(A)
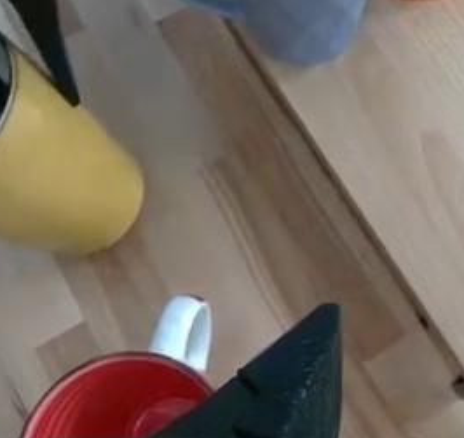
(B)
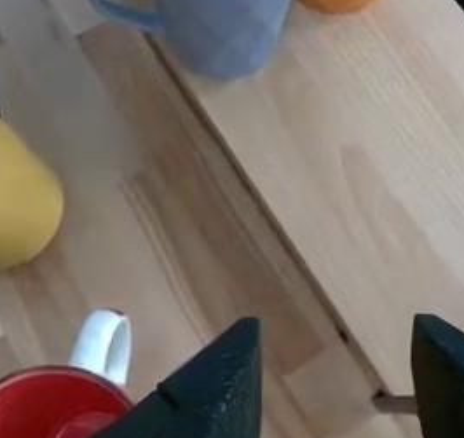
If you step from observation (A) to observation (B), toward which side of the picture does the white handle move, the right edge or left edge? left edge
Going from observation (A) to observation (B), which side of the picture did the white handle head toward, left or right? left
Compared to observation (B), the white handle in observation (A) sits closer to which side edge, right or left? right
